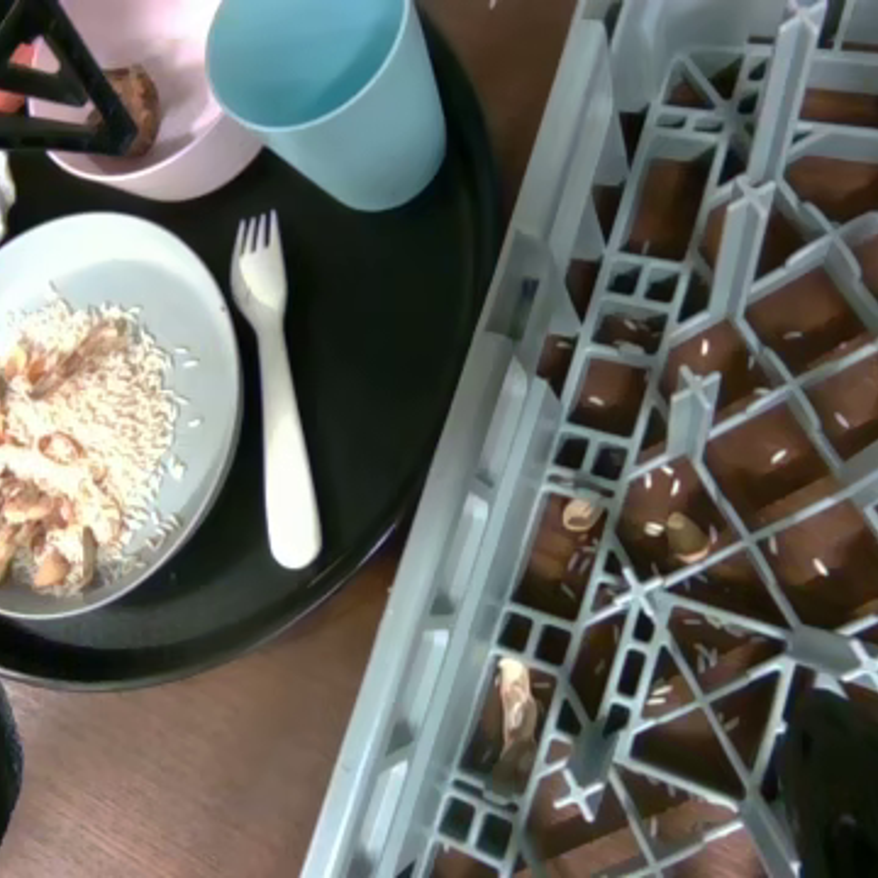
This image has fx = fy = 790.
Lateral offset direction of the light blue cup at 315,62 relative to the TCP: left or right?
Left
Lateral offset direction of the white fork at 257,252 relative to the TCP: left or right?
Left
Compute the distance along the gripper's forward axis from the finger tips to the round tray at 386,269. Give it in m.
0.264 m
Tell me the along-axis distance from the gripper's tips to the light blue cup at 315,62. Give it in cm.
27.6 cm
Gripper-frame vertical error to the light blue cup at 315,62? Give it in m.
Up by 0.077 m
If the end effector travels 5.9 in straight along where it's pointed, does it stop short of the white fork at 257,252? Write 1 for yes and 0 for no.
1
